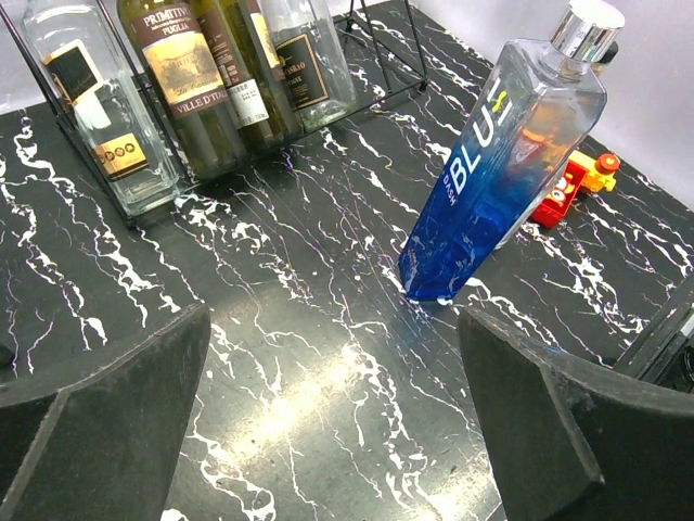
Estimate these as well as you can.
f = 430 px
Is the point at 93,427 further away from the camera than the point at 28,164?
nope
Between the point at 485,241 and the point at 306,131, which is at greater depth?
the point at 306,131
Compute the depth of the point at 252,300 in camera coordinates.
roughly 0.454 m
